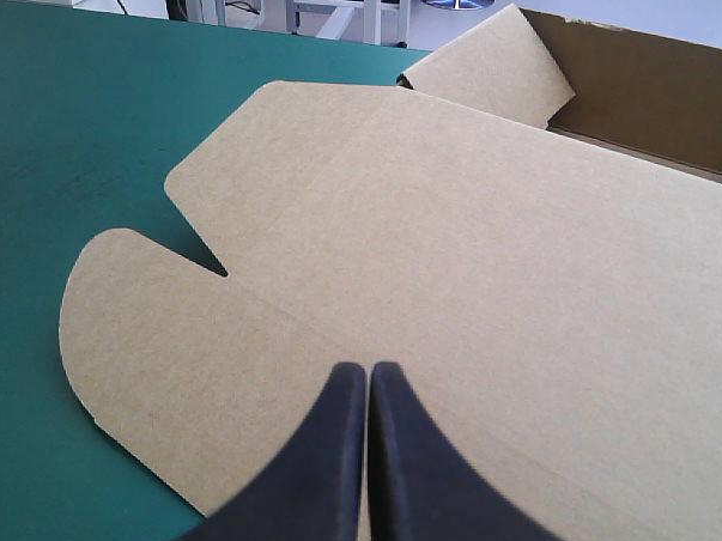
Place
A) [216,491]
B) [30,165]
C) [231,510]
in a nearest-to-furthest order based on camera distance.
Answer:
[231,510], [216,491], [30,165]

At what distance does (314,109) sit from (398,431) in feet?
1.16

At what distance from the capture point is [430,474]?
0.262 ft

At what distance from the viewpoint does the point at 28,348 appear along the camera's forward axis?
1.142 ft

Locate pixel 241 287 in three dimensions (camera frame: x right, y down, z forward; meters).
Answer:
(-0.071, 0.010, 0.349)

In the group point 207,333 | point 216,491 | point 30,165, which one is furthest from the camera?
point 30,165

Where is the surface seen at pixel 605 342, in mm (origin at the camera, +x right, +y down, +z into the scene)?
(119, 35, 292)

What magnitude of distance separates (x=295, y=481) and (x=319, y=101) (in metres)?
0.37

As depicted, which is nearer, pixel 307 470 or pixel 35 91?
pixel 307 470

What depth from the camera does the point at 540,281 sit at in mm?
314

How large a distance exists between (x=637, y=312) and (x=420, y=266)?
11.2 cm

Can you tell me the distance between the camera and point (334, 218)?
361 mm

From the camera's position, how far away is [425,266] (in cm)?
33.3

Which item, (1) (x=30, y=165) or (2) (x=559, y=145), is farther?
(1) (x=30, y=165)

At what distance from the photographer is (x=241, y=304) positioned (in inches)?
13.51

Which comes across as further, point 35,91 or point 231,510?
point 35,91

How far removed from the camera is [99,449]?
300 millimetres

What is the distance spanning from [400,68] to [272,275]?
41.5 centimetres

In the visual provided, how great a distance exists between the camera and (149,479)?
0.945ft

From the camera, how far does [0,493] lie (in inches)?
11.04

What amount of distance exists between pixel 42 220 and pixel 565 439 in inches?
15.20

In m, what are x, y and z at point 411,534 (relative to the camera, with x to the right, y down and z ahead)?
(0.005, 0.029, 0.066)

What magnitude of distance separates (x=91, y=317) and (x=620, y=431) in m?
0.29
